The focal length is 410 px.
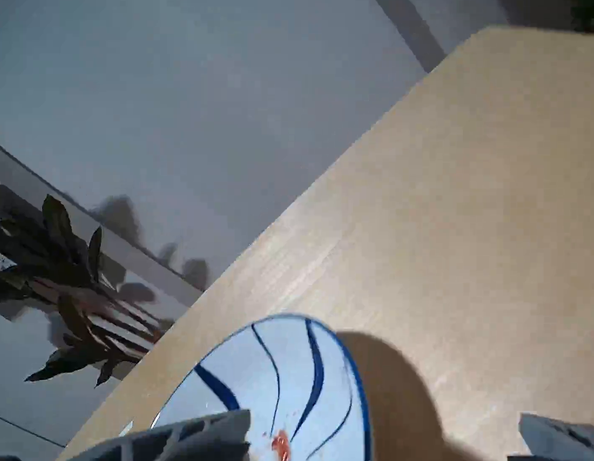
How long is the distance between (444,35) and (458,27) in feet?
0.21

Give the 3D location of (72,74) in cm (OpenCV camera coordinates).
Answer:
(-79.4, -55.4, 151.5)

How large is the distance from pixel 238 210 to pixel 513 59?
156.2 centimetres

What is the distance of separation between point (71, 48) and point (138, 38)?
23.8cm

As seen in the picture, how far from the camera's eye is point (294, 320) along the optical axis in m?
0.22

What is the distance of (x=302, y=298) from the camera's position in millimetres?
302

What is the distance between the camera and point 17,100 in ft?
4.98

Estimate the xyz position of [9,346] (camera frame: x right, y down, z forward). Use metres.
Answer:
(-1.339, 0.492, 1.856)

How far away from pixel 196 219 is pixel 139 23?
29.30 inches

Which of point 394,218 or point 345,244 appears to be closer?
point 394,218

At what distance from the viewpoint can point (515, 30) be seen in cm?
32.8

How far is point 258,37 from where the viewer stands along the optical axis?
4.535 ft

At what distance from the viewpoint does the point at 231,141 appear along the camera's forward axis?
66.17 inches

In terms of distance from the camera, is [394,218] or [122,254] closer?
[394,218]

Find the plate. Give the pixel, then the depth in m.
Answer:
(280, 448), 0.202 m

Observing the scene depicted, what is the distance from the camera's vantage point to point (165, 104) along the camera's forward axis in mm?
1602

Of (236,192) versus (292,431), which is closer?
(292,431)

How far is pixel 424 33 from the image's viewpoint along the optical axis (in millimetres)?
1596
